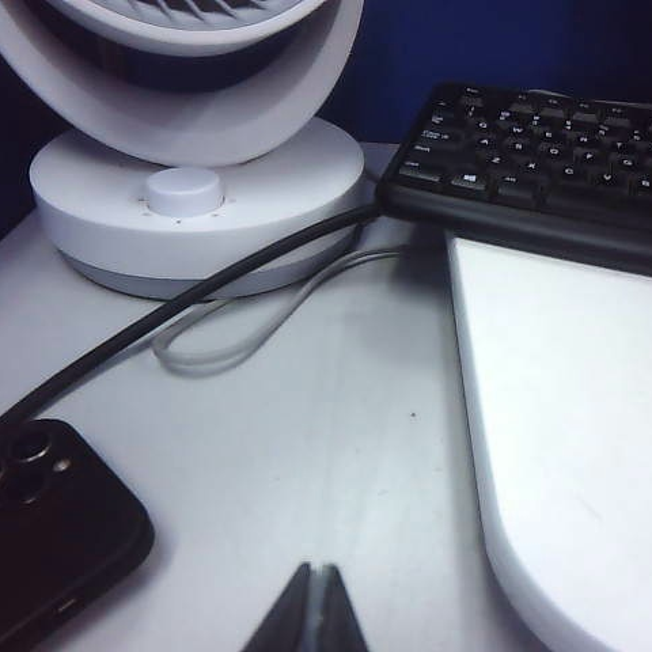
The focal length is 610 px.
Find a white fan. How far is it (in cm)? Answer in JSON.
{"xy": [197, 205], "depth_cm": 33.3}
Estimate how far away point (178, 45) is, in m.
0.279
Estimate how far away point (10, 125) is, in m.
0.400
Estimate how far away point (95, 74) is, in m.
0.355
